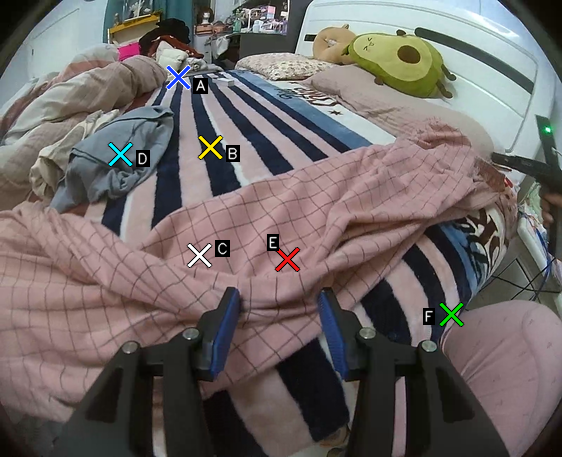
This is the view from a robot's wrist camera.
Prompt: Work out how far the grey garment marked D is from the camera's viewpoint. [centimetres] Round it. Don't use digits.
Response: Twenty-one centimetres.

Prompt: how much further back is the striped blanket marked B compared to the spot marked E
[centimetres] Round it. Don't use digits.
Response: Fifteen centimetres.

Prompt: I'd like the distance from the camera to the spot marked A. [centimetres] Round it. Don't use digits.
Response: One hundred twenty-eight centimetres.

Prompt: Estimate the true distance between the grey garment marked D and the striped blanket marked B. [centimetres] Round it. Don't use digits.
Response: Fourteen centimetres.

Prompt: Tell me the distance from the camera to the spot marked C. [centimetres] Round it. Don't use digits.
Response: Fifteen centimetres.

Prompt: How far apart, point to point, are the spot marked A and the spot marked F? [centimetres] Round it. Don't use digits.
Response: Two hundred six centimetres.

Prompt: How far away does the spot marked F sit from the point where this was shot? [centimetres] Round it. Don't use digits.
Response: Sixteen centimetres.

